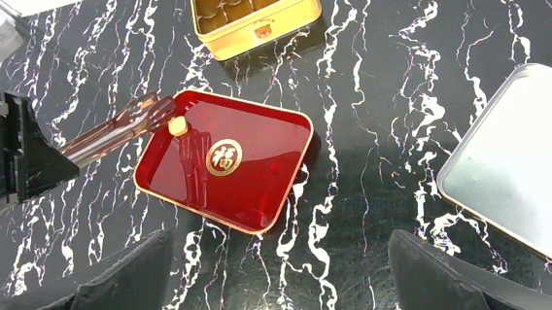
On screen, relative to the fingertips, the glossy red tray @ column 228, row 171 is higher.
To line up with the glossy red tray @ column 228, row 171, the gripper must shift left.
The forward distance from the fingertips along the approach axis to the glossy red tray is 273 mm.
